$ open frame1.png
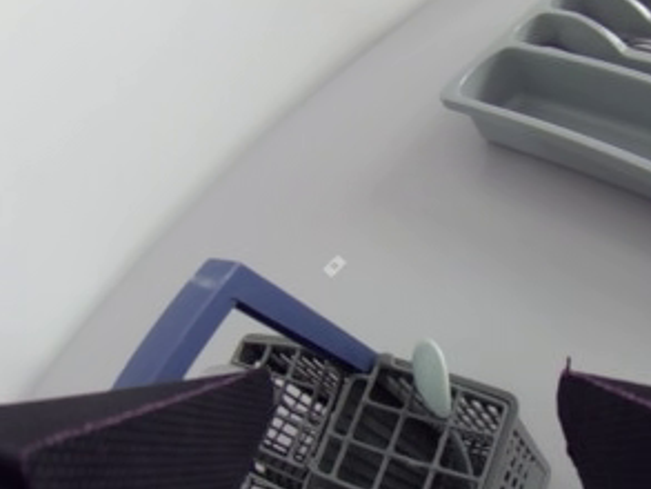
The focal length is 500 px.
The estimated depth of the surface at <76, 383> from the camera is 21 inches.
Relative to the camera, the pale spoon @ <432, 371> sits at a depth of 7 inches.
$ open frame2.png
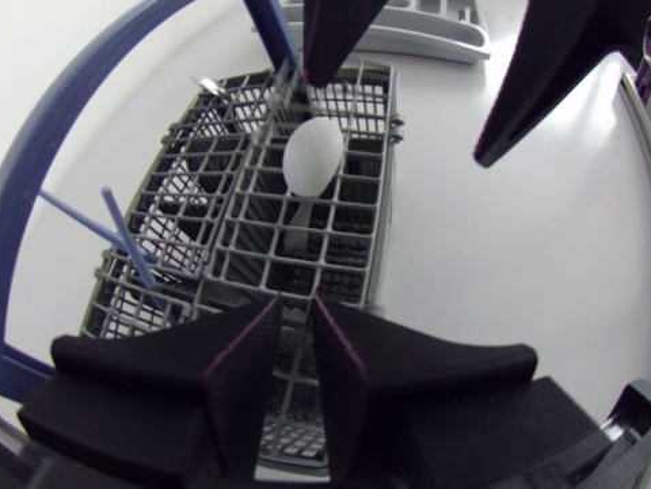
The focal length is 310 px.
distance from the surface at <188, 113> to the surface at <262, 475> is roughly 11 inches
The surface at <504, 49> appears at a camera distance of 14 inches.
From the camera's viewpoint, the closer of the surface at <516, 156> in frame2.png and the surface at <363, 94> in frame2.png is the surface at <363, 94> in frame2.png.
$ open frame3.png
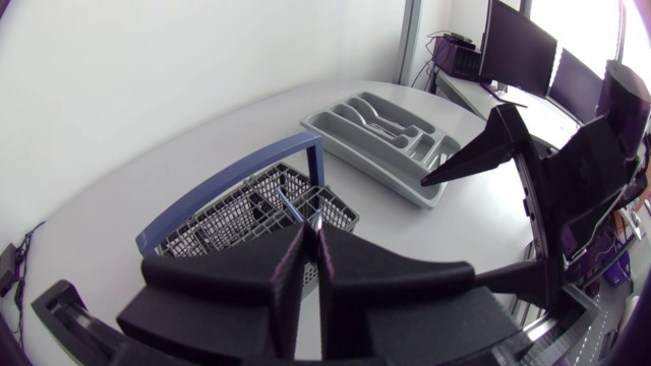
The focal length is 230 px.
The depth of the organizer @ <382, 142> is 20 inches.
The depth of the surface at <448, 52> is 41 inches.
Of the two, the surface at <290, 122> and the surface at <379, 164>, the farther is the surface at <290, 122>.
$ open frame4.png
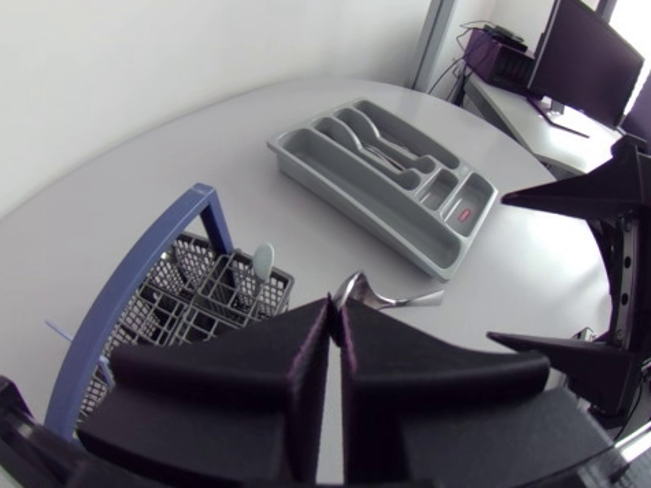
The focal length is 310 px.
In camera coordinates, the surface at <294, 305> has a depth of 15 inches.
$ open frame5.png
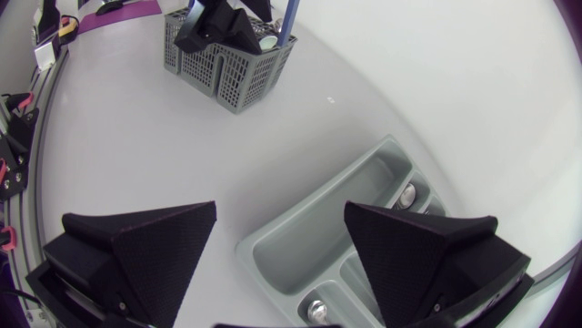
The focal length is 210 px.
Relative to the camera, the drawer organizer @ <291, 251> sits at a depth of 9 inches.
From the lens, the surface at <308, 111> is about 17 inches away.
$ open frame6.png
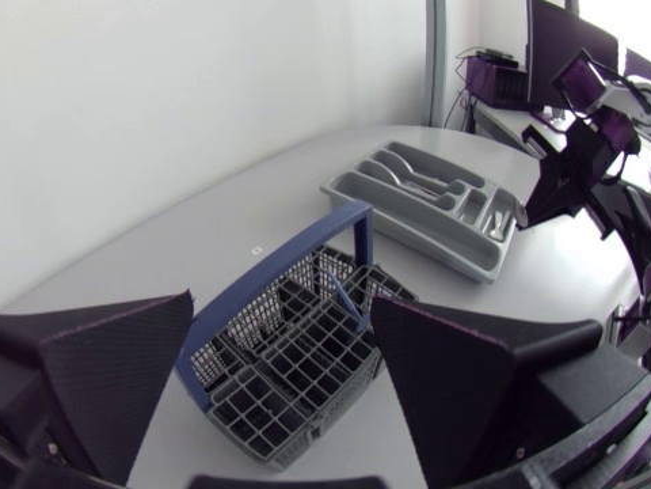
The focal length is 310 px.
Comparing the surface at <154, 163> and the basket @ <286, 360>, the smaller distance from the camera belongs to the basket @ <286, 360>.
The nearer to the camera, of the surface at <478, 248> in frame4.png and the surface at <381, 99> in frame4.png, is the surface at <478, 248> in frame4.png.
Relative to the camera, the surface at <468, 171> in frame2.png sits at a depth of 11 inches.
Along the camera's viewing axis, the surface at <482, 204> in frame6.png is 23 inches out.
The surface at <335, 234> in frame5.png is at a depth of 11 inches.
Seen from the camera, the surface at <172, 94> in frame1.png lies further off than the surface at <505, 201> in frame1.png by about 8 inches.
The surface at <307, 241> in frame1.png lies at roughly 18 inches from the camera.
